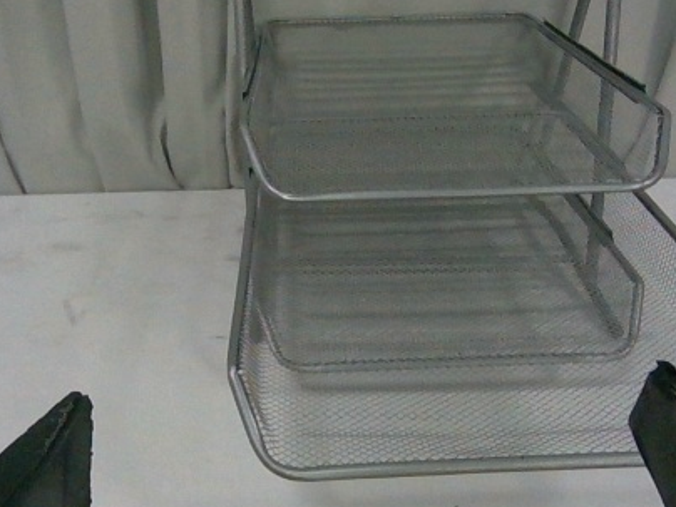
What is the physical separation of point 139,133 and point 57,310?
0.218 metres

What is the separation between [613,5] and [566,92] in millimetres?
101

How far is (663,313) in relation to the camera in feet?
1.299

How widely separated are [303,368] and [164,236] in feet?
0.786

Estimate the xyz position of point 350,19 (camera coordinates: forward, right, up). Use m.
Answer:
(0.649, 0.012, 0.229)

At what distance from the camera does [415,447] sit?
1.019ft

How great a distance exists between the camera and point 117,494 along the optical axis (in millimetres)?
402

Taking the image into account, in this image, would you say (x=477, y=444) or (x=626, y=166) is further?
(x=626, y=166)

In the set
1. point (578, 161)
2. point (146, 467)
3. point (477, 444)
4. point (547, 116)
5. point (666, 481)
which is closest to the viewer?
point (666, 481)

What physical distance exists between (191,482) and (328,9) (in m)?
0.455

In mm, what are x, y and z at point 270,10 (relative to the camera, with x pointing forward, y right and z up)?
(640, -66, 236)

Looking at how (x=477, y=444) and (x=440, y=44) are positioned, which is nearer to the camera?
(x=477, y=444)

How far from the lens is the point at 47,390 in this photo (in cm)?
47.6

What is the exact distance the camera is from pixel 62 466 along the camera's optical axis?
0.279ft

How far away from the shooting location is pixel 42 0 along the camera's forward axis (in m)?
0.605

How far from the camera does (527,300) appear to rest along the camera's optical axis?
57.9 cm

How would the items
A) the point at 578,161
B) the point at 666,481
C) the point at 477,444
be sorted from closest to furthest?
1. the point at 666,481
2. the point at 477,444
3. the point at 578,161

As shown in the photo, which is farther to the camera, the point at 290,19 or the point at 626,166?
the point at 290,19

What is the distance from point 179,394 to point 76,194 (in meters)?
0.355

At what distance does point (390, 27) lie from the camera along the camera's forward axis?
2.156 feet

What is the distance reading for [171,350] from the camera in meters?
0.517

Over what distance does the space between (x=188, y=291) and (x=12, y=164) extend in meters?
0.290

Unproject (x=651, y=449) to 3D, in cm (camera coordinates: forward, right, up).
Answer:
(10.1, 4.5, -2.8)
